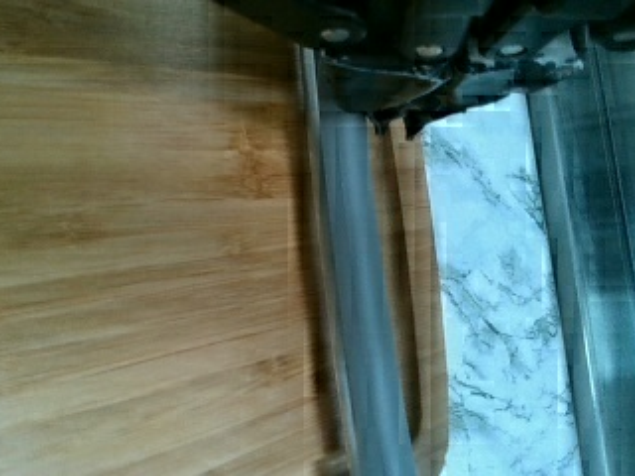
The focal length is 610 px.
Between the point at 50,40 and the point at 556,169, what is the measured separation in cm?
25.0

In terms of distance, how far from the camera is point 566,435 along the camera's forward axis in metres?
0.296

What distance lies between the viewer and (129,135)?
0.148 meters

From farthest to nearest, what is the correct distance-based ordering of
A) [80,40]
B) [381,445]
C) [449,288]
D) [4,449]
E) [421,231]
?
[449,288] → [421,231] → [381,445] → [80,40] → [4,449]

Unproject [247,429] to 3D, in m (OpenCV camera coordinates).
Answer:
(-0.018, 0.050, 0.159)

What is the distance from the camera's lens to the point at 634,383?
29.4cm

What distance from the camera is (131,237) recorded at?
0.474 feet

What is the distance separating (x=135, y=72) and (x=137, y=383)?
76 millimetres

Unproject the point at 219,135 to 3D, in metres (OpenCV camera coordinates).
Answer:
(-0.027, -0.028, 0.166)

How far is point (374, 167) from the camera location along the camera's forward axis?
8.06 inches

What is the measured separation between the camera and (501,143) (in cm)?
29.6

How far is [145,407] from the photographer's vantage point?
14.1cm

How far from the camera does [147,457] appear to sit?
14.0 centimetres

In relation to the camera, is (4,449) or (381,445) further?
(381,445)

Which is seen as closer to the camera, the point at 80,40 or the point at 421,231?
the point at 80,40

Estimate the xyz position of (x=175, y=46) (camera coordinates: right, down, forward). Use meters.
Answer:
(-0.038, -0.051, 0.161)

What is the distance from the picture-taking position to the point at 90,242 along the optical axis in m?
0.137

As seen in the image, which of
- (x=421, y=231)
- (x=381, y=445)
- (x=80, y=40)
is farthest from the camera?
(x=421, y=231)

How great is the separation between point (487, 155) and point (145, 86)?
18.1cm

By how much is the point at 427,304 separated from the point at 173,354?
0.317 ft

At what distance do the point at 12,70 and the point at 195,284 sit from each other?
0.064 m

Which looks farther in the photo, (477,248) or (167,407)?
(477,248)

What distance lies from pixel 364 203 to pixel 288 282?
0.104 feet
